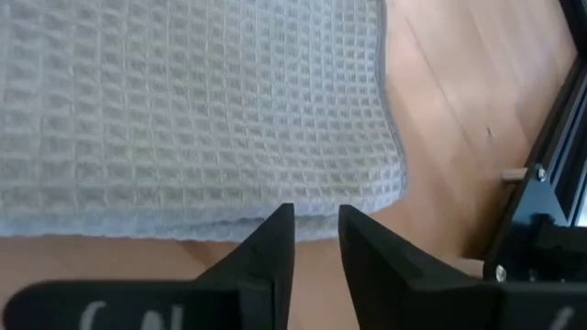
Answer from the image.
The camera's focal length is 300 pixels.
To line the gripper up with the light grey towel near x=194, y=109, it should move 50 millimeters to the left and 34 millimeters up.
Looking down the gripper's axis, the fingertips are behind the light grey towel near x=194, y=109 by 24 millimeters.
